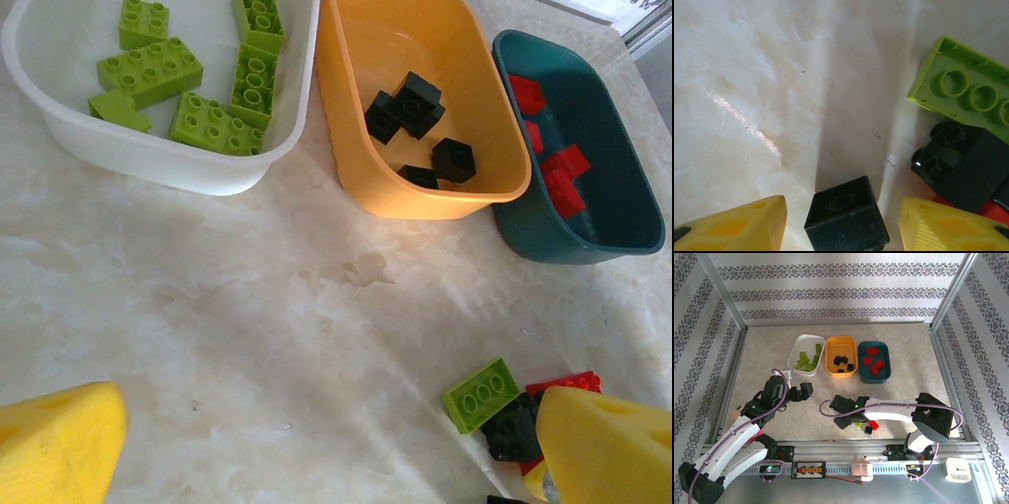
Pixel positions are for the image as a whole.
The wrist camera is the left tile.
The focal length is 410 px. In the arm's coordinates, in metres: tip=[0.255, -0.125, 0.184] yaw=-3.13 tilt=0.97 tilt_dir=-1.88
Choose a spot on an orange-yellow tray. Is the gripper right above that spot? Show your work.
Orange-yellow tray: at (420, 194)
Where the gripper would land: (205, 431)
Error right in the image ≈ 0.112 m
Error up in the image ≈ 0.151 m
Image right, in the arm's axes = (cos(yaw), sin(yaw)) = (cos(-3.13), sin(-3.13)) = (-1.000, -0.012)
Image up, in the arm's axes = (-sin(yaw), cos(yaw)) = (0.012, -1.000)
Move = error right × image right + error up × image up = 0.112 × (-1.000, -0.012) + 0.151 × (0.012, -1.000) = (-0.110, -0.152) m
Goal = tip + move = (0.255, -0.125) + (-0.110, -0.152) = (0.145, -0.277) m
Length of the move = √((-0.110)² + (-0.152)²) = 0.188 m
Lined up (within 0.02 m)? 0.188 ≥ 0.02, so no
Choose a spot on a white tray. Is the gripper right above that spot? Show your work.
White tray: at (158, 158)
Where the gripper would land: (205, 431)
Error right in the image ≈ -0.054 m
Error up in the image ≈ 0.141 m
Image right, in the arm's axes = (cos(yaw), sin(yaw)) = (cos(-3.13), sin(-3.13)) = (-1.000, -0.012)
Image up, in the arm's axes = (-sin(yaw), cos(yaw)) = (0.012, -1.000)
Move = error right × image right + error up × image up = -0.054 × (-1.000, -0.012) + 0.141 × (0.012, -1.000) = (0.056, -0.140) m
Goal = tip + move = (0.255, -0.125) + (0.056, -0.140) = (0.311, -0.265) m
Length of the move = √(0.056² + (-0.140)²) = 0.151 m
Lined up (within 0.02 m)? 0.151 ≥ 0.02, so no
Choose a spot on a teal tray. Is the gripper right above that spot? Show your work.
Teal tray: at (546, 237)
Where the gripper would land: (205, 431)
Error right in the image ≈ 0.253 m
Error up in the image ≈ 0.157 m
Image right, in the arm's axes = (cos(yaw), sin(yaw)) = (cos(-3.13), sin(-3.13)) = (-1.000, -0.012)
Image up, in the arm's axes = (-sin(yaw), cos(yaw)) = (0.012, -1.000)
Move = error right × image right + error up × image up = 0.253 × (-1.000, -0.012) + 0.157 × (0.012, -1.000) = (-0.251, -0.160) m
Goal = tip + move = (0.255, -0.125) + (-0.251, -0.160) = (0.004, -0.285) m
Length of the move = √((-0.251)² + (-0.160)²) = 0.298 m
Lined up (within 0.02 m)? 0.298 ≥ 0.02, so no
